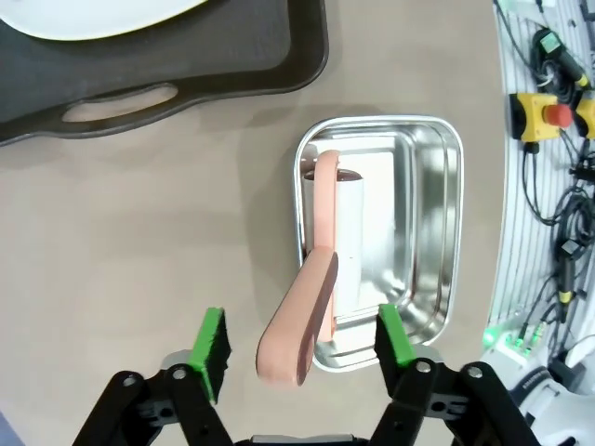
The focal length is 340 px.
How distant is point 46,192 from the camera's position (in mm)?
205

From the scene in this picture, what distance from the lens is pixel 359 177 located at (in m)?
0.22

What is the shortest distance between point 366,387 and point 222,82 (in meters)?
0.33

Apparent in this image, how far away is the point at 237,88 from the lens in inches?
8.03

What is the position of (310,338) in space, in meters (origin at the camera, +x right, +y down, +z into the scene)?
(0.006, 0.045, 0.132)

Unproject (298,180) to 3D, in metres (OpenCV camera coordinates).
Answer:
(0.001, -0.028, 0.197)

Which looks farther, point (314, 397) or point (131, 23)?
point (314, 397)

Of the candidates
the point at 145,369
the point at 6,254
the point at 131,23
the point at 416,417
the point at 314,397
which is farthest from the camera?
the point at 314,397

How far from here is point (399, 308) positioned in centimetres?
30.0

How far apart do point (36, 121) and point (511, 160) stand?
636 millimetres

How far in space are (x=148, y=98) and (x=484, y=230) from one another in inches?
13.26

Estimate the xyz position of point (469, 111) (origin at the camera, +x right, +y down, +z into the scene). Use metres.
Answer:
(0.163, -0.110, 0.278)

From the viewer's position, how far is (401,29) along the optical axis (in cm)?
24.1

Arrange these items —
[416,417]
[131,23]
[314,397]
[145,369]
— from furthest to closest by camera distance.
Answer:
[314,397], [145,369], [131,23], [416,417]

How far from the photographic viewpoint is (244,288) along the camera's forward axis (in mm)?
267

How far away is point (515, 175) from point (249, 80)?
19.91 inches

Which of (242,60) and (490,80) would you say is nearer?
(242,60)

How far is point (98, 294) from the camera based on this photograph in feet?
0.77

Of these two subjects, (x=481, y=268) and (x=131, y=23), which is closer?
(x=131, y=23)

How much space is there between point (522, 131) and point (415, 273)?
367 millimetres

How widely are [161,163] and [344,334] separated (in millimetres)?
203

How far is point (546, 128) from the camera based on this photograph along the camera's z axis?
42.5cm

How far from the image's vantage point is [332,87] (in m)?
0.24
